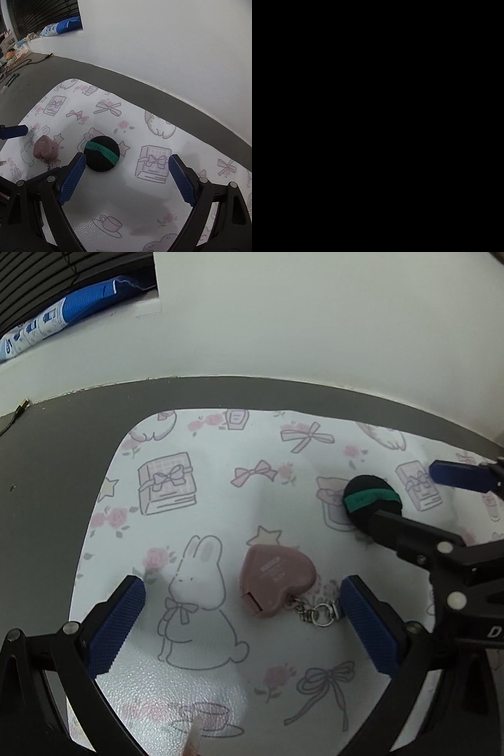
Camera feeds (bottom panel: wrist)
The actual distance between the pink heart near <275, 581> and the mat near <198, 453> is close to 99 millimetres.
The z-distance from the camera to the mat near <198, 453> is 155 millimetres.
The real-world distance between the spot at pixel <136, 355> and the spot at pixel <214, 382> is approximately 82 millimetres.
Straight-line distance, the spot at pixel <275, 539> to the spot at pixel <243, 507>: 26 millimetres.
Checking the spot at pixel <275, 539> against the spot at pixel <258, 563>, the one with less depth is the spot at pixel <258, 563>.
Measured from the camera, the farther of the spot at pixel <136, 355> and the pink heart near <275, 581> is the spot at pixel <136, 355>.
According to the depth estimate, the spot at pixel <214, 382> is 197 millimetres from the camera.
